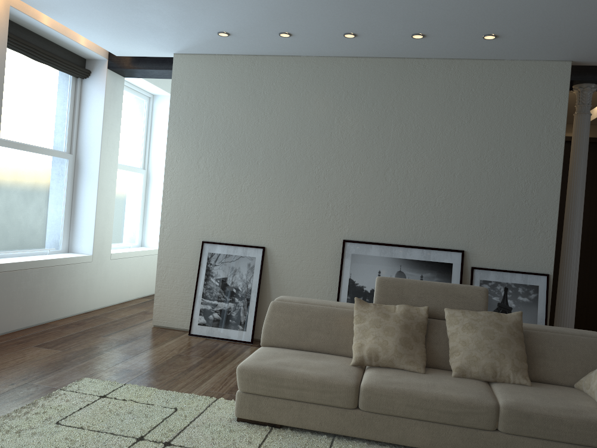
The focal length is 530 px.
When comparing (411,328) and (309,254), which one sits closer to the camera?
(411,328)

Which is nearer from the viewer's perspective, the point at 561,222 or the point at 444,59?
the point at 444,59

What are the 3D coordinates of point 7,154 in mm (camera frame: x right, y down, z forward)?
(-2907, -691, 5279)

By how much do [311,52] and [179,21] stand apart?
134 centimetres

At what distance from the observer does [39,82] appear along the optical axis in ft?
18.6

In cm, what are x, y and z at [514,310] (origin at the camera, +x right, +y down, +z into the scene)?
(203, 81, 497)

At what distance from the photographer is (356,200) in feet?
17.6

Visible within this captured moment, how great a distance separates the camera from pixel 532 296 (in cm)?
496

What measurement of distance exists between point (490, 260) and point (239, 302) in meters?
2.53

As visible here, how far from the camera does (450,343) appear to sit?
11.5ft

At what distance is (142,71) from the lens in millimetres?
6249

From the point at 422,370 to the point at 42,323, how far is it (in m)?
4.07

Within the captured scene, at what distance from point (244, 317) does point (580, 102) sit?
405cm

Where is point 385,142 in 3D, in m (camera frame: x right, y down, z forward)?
(0.87, -0.82, 5.30)

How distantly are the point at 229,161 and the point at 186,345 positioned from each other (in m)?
1.94

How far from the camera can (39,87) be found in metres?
5.69

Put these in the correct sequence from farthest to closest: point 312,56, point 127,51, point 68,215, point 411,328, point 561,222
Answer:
point 561,222
point 68,215
point 127,51
point 312,56
point 411,328

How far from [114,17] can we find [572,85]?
4511 millimetres

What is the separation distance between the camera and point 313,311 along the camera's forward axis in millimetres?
3851

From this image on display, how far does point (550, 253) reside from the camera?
498 centimetres

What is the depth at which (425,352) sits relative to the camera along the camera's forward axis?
350cm

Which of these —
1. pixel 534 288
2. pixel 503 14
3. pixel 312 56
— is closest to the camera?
pixel 503 14

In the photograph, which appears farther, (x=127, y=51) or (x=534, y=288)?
(x=127, y=51)
